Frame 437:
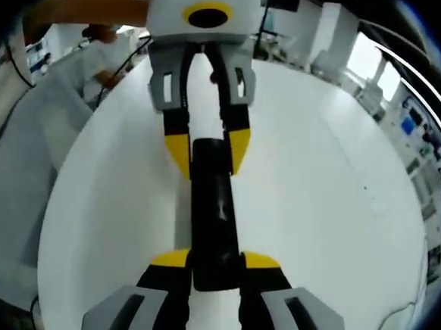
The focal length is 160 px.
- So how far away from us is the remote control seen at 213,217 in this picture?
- Around 12.0 cm.
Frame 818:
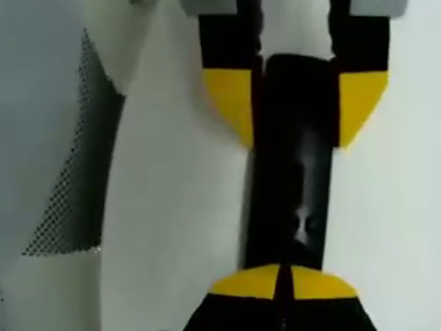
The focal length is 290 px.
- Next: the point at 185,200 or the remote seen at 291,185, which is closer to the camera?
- The remote seen at 291,185 is closer to the camera.
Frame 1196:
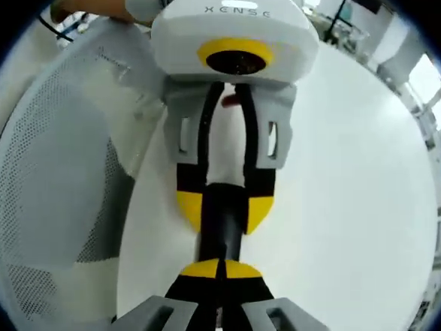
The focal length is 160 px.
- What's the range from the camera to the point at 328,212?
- It's 16.1 cm away.
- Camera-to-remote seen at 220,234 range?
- About 13.9 cm from the camera.
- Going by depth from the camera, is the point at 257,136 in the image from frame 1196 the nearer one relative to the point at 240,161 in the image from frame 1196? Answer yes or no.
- yes
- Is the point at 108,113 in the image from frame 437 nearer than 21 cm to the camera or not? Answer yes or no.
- no
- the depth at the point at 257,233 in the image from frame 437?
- Roughly 17.4 cm from the viewpoint.
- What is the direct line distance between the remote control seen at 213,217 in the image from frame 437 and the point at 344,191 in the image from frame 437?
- About 26.3 cm apart.
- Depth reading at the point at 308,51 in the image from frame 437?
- Looks like 229.2 cm.
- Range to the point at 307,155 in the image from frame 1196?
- Around 18.7 cm.
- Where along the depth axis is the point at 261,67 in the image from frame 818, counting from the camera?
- Depth: 12.9 cm.
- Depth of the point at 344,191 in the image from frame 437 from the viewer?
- The point at 344,191 in the image from frame 437 sits about 23.1 cm away.
